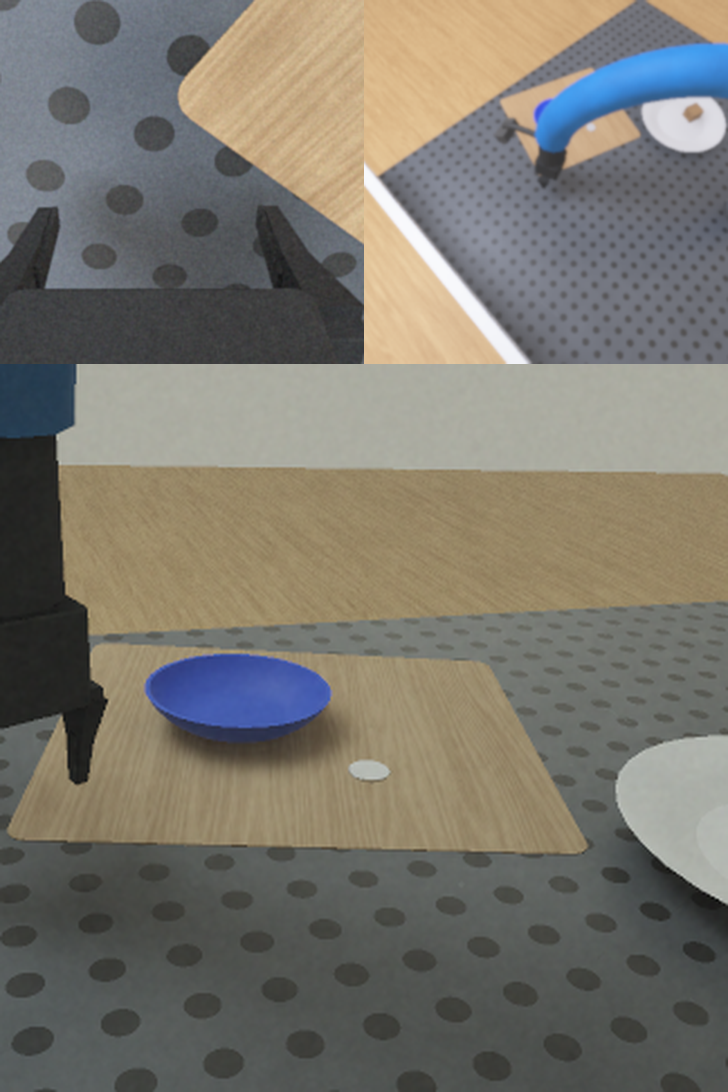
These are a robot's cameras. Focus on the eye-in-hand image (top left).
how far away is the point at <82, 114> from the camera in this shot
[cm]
About 17.0 centimetres.
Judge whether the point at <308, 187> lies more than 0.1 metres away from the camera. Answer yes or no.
Yes.
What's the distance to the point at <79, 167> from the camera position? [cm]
About 18.3 centimetres.
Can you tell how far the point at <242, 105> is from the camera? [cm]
About 17.1 centimetres.
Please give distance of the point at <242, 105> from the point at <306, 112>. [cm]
About 2.3 centimetres.
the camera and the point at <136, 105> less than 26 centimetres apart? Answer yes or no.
Yes.
